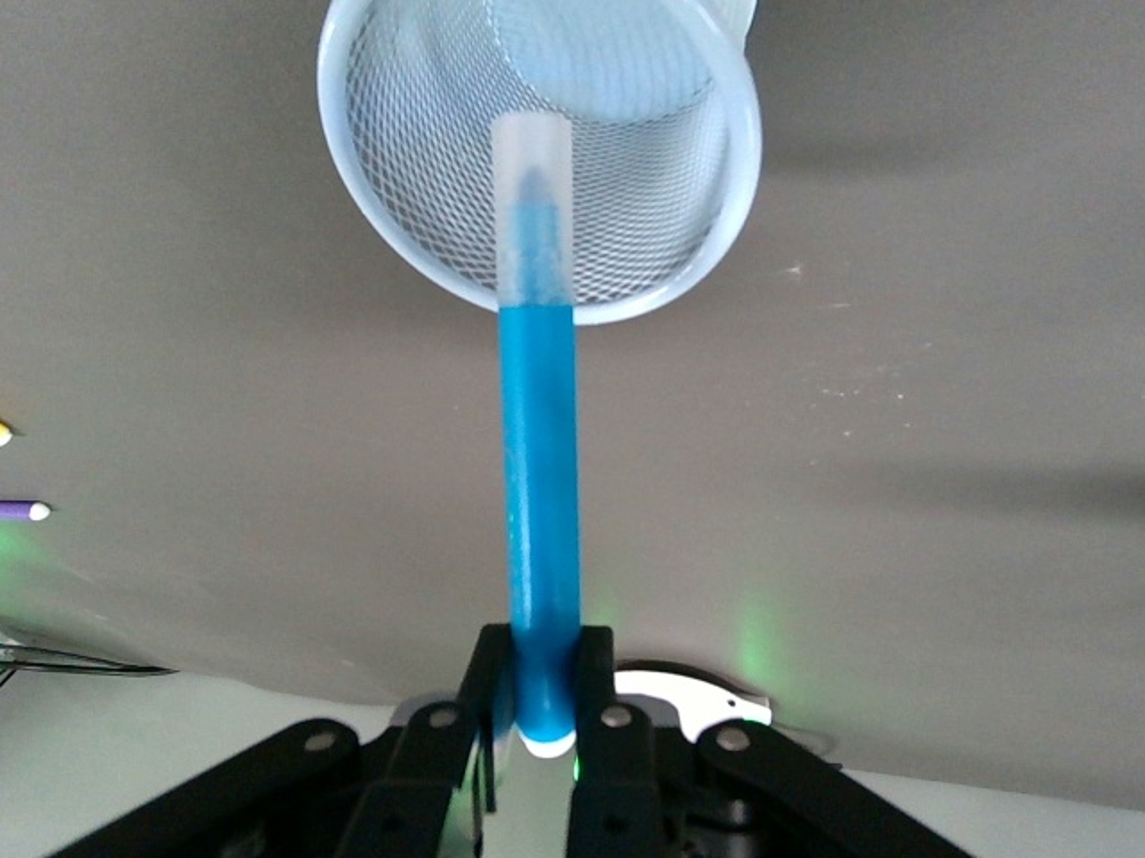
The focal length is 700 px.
Query: will need to grip the blue marker, how wide is it
Result: 1.4 centimetres
Query: how long the blue marker is?
Result: 12.9 centimetres
